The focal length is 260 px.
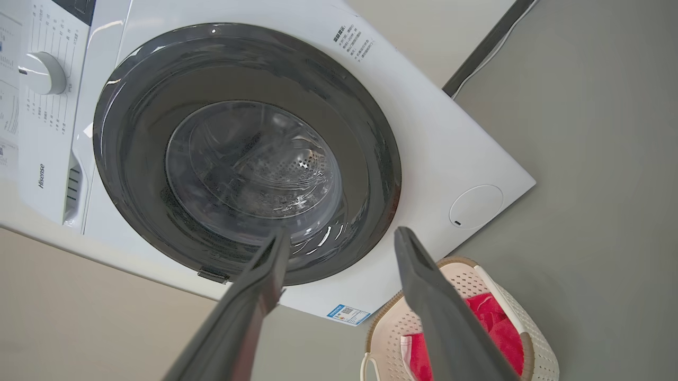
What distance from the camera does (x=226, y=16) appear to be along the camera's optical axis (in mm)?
342

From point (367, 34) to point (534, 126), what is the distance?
53.2 cm

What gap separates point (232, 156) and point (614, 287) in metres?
0.671

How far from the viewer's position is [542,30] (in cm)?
77.0

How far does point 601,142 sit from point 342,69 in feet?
1.736

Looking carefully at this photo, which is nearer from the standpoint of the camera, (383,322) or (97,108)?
(97,108)

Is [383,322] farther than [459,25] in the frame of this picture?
No

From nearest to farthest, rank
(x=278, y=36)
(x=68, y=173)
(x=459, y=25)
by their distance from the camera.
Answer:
1. (x=278, y=36)
2. (x=68, y=173)
3. (x=459, y=25)

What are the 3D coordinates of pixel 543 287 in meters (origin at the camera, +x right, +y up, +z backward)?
(0.371, -0.138, -0.466)

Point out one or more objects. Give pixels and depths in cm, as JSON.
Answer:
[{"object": "basket", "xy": [546, 360], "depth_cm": 32.8}]

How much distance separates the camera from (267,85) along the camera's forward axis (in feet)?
1.215

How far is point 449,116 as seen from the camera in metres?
0.441

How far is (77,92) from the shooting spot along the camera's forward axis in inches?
16.14

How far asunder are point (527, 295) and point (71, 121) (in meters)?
0.883

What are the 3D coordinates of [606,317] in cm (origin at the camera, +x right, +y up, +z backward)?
(40.0, -15.9, -37.2)

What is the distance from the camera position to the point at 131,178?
0.460 m

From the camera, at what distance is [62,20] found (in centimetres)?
35.7

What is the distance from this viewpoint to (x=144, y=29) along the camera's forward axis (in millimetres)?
353
